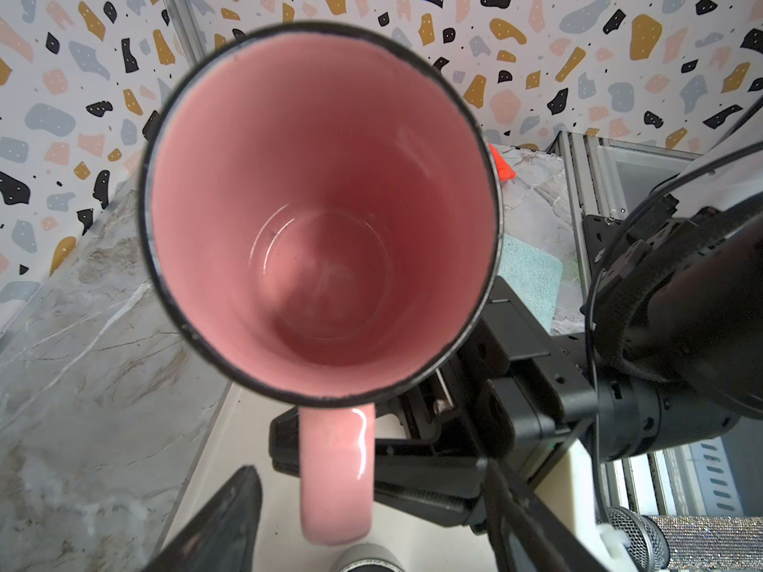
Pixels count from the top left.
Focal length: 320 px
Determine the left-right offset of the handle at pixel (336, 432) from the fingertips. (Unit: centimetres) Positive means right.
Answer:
-0.9
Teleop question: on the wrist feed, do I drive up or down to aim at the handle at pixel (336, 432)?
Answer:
up
